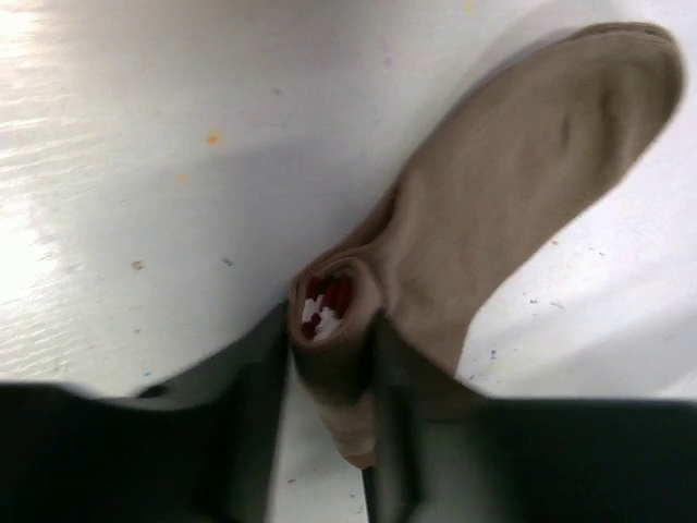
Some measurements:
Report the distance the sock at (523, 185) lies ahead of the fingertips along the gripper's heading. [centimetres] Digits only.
5.1
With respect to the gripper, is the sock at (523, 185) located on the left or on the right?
right
